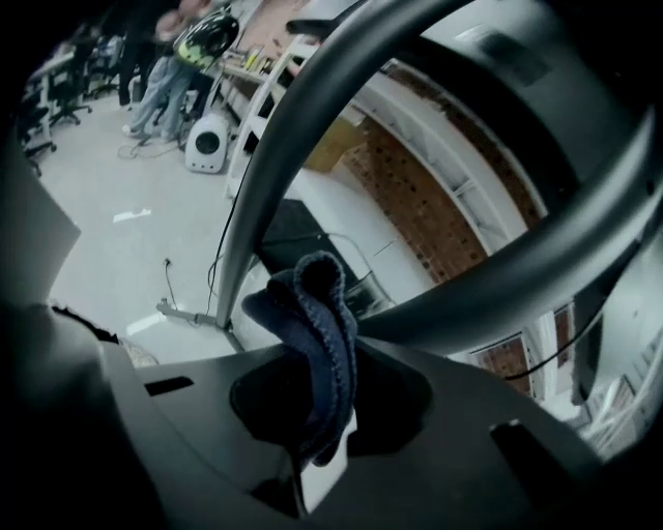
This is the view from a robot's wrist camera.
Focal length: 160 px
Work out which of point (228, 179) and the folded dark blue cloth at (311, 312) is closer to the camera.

The folded dark blue cloth at (311, 312)

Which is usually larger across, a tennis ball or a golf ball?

A tennis ball

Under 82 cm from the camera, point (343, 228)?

Yep

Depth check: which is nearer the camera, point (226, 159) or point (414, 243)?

Point (414, 243)

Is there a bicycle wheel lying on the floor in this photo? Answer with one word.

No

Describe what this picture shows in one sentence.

A wide-angle view from a gripper camera shows a folded dark blue cloth in front of a curved grey metal frame, with an indoor workspace with a shiny pale floor, brick wall sections and people in the background.

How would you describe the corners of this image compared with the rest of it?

Very dark, almost black

